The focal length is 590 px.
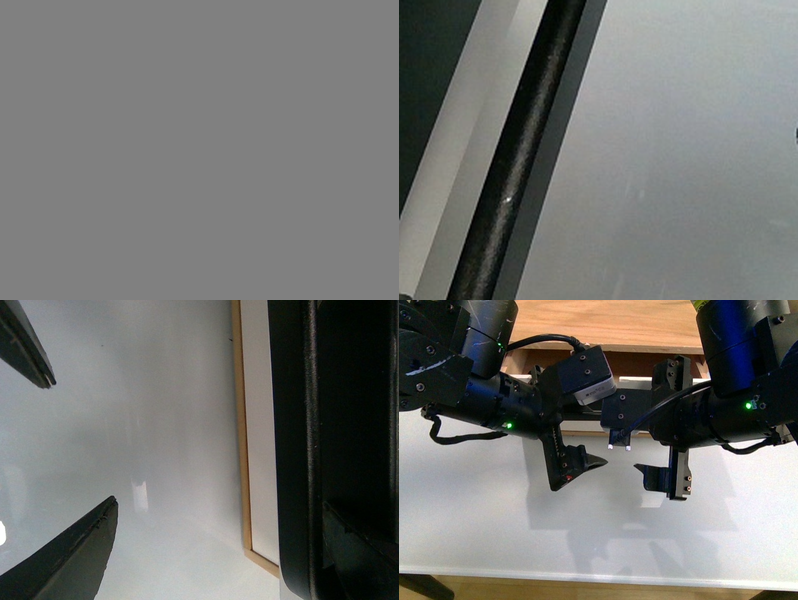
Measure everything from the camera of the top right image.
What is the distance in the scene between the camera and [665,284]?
0.829 ft

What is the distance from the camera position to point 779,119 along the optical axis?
276mm

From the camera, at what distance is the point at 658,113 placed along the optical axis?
288 mm

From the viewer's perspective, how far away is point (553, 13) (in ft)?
0.330

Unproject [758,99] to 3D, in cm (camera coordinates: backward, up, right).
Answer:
(-28.2, 2.3, 7.6)

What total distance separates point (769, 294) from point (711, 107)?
0.303 ft

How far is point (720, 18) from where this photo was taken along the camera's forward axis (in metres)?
0.304

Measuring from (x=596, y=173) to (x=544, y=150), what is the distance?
185 millimetres

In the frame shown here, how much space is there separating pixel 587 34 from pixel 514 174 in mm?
31

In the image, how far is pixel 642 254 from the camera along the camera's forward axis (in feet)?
0.851

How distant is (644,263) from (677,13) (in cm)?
13.2

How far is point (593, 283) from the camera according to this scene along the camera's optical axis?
0.257 metres

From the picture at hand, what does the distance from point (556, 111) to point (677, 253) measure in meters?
0.173

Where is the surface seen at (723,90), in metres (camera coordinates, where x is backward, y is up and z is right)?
(-0.287, 0.028, 0.060)

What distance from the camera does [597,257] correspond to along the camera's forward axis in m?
0.262

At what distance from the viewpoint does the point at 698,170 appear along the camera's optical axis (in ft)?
0.894

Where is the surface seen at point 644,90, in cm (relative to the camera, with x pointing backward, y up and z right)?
(-29.4, 2.9, 2.3)
